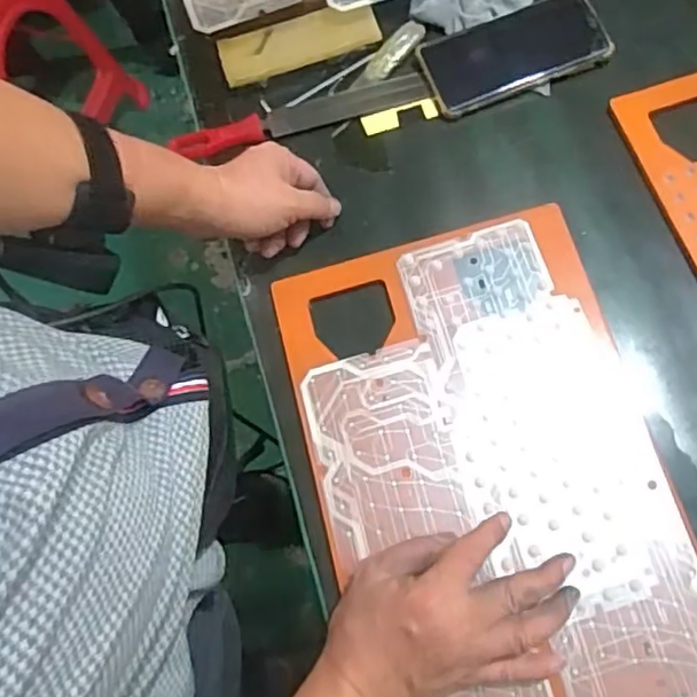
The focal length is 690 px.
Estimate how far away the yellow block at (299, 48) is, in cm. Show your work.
Edges: (220, 66), (377, 21)
Physical span ≈ 14.4 cm
Span in the image = √((377 − 220)² + (66 − 21)²) = 163 px
Distance = focal length × physical span / span in the image = 690 × 14.4 / 163 = 61.0 cm
